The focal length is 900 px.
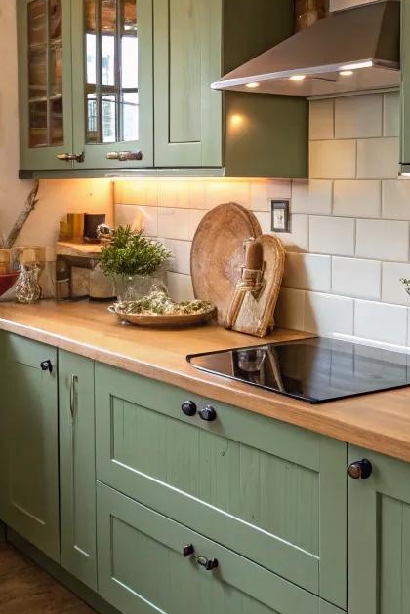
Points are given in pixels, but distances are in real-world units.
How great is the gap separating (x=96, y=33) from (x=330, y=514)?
2.19m

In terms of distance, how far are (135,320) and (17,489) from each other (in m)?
0.84

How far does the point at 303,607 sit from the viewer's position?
2039 millimetres

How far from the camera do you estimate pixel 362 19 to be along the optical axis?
224cm

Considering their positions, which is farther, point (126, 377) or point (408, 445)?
point (126, 377)

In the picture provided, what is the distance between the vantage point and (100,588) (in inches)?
113

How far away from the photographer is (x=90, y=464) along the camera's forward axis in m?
2.88

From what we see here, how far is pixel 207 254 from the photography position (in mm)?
3243

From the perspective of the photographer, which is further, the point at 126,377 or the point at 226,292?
the point at 226,292

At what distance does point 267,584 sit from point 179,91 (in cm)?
159

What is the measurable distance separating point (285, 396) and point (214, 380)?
0.91 ft

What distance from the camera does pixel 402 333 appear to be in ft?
8.52

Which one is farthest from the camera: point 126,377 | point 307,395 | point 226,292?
point 226,292

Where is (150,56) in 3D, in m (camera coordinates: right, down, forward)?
(-0.19, -0.87, 3.06)

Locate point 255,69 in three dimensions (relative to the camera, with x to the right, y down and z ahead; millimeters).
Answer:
(141, -665, 2466)

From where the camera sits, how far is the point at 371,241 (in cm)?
267

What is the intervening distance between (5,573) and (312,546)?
169 centimetres

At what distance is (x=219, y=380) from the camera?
2260mm

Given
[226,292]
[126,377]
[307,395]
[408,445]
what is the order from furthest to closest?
[226,292] > [126,377] > [307,395] > [408,445]

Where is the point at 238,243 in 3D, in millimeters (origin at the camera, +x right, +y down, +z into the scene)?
(120, -227, 3146)

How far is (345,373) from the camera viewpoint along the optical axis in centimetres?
230

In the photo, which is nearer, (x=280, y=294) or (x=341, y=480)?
(x=341, y=480)

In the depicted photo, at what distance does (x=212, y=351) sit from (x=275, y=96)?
33.3 inches
